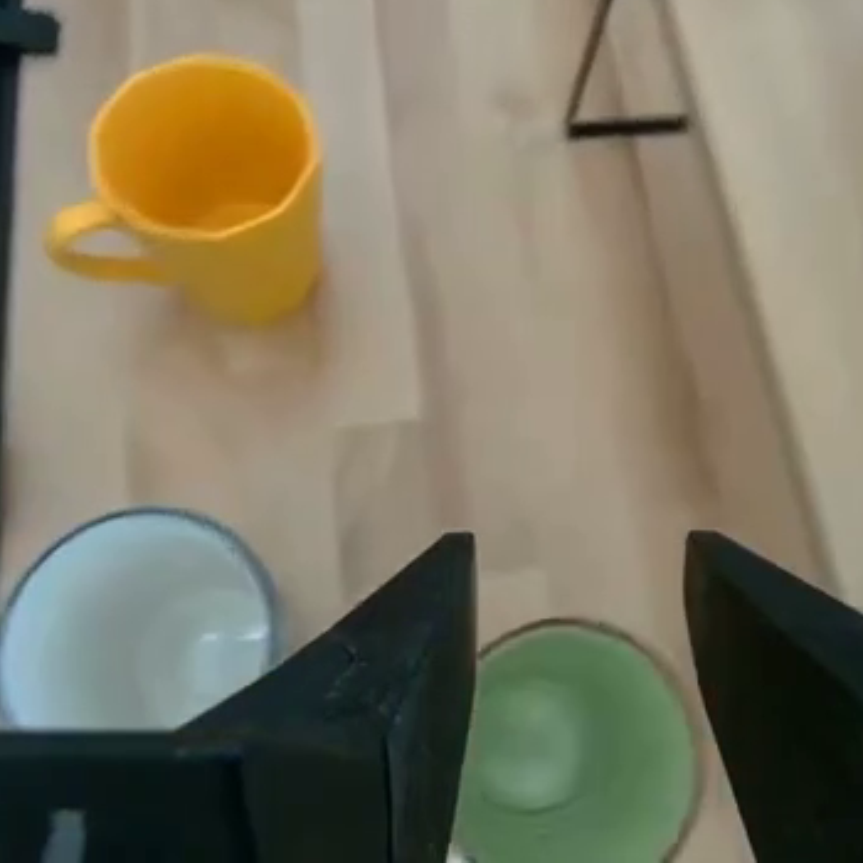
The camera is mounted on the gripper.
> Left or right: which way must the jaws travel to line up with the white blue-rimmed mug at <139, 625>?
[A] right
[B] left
[B] left
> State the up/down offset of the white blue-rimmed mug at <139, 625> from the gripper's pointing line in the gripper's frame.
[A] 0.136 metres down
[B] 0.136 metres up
[A] 0.136 metres down
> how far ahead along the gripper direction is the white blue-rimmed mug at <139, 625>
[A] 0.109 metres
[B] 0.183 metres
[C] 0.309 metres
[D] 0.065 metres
[B] 0.183 metres
